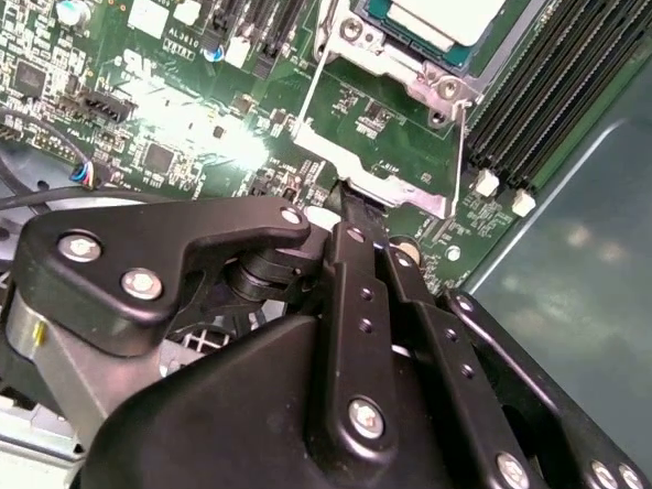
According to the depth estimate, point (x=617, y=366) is 19 cm from the camera.
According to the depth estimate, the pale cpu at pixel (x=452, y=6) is 16 cm from the camera.
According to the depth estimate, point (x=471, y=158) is 19 cm from the camera.
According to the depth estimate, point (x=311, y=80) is 18 cm from the camera.
